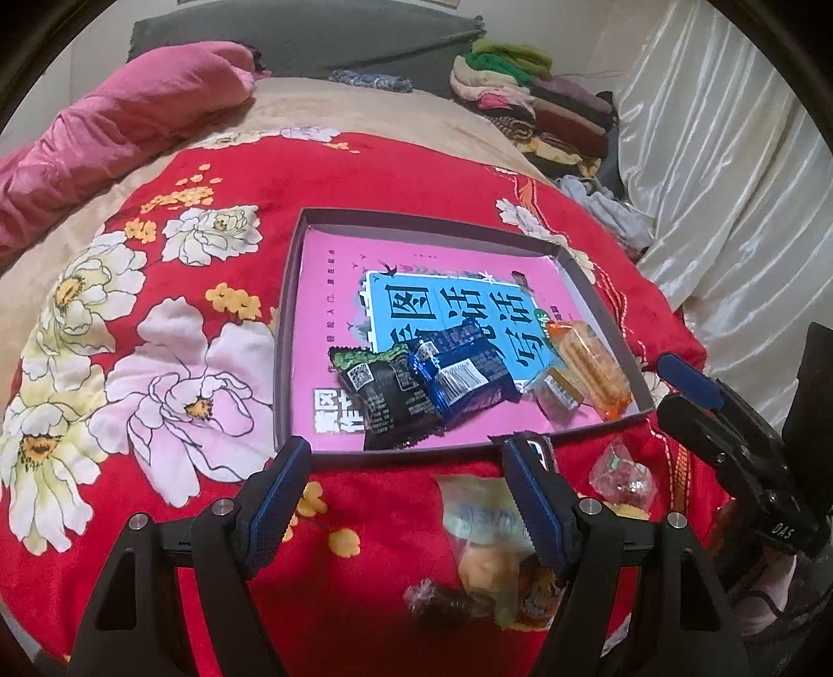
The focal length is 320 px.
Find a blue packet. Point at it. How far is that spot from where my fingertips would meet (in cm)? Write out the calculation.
Where the fingertips would meet: pixel (409, 440), depth: about 13.1 cm
Blue packet: pixel (464, 374), depth: about 20.2 cm
Ahead = object depth - fingertip depth = 20.2 - 13.1 = 7.1 cm
Right of the fingertips: about 3.4 cm
Down from the fingertips: about -2.4 cm
Distance = sqrt(ahead^2 + right^2 + down^2) = sqrt(7.1^2 + 3.4^2 + (-2.4)^2) = 8.2 cm
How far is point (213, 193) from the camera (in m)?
0.29
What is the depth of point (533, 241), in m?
0.34
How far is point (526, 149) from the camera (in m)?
1.30
